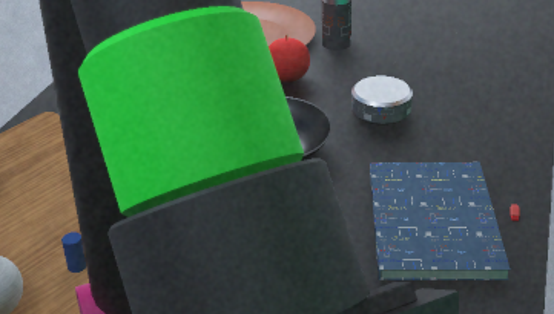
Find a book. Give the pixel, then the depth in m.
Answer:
[435,222], 0.940 m

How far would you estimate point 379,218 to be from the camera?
0.951 m

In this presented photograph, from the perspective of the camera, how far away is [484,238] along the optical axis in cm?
91.5

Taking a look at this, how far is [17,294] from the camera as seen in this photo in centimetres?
84.3

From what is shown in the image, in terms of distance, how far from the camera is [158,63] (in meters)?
0.226

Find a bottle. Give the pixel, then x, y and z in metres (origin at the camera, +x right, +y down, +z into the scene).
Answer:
(336, 9), at (0.095, -0.232, 1.299)

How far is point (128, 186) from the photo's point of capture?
9.18 inches
